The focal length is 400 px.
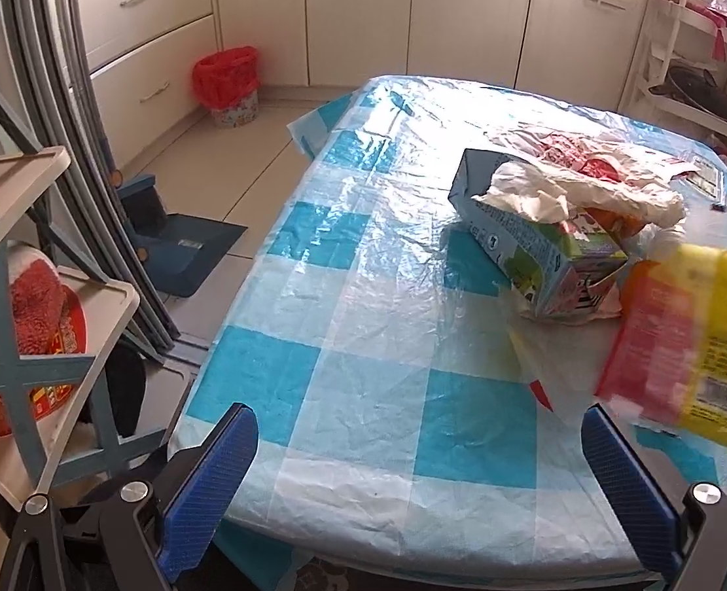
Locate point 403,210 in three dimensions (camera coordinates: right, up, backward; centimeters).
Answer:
(2.7, 5.9, -27.6)

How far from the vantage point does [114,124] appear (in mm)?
923

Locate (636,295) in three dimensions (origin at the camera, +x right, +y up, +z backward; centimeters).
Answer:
(14.4, 0.0, -17.9)

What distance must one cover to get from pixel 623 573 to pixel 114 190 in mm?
821

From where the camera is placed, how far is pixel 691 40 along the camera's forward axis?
2.297 feet

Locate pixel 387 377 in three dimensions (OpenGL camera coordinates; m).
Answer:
(0.011, -0.039, -0.190)

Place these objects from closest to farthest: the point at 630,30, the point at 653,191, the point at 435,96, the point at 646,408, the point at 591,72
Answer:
the point at 646,408 → the point at 653,191 → the point at 435,96 → the point at 630,30 → the point at 591,72

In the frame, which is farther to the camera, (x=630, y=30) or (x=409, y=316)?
(x=630, y=30)

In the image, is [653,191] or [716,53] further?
[716,53]

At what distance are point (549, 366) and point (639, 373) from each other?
0.048 meters

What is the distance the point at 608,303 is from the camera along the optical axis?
0.667 ft

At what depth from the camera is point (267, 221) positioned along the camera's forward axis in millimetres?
937

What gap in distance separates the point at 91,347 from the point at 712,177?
22.01 inches

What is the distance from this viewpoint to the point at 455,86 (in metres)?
0.430

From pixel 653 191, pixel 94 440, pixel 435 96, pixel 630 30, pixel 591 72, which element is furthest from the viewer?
pixel 591 72

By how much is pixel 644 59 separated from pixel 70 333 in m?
1.441

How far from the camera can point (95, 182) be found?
454 millimetres

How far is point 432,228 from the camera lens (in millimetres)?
264

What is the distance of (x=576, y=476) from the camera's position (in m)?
0.149

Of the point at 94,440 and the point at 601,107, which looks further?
the point at 601,107

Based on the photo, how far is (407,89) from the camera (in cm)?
41.8

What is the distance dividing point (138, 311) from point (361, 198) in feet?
1.689

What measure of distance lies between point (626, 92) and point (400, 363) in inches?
51.48
